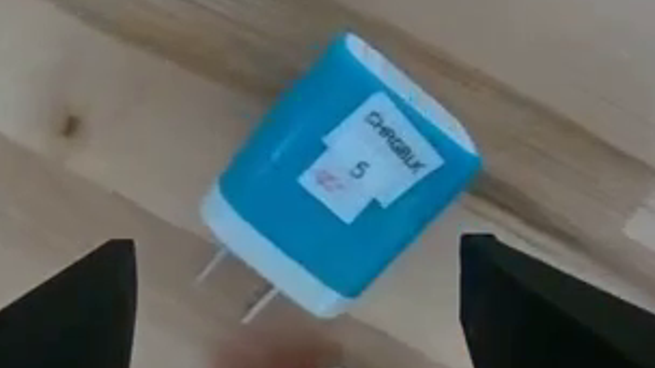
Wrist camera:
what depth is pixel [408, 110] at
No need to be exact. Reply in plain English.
The distance between the camera and pixel [408, 110] comes out to 5 inches.

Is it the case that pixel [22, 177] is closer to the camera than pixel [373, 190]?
No.

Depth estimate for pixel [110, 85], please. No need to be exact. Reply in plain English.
The camera is separated from pixel [110, 85] by 6 inches.

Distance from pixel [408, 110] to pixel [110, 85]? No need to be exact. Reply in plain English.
Taking depth into account, pixel [110, 85] and pixel [408, 110] are 3 inches apart.

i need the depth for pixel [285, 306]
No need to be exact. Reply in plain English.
Along the camera's viewing axis, pixel [285, 306] is 6 inches out.

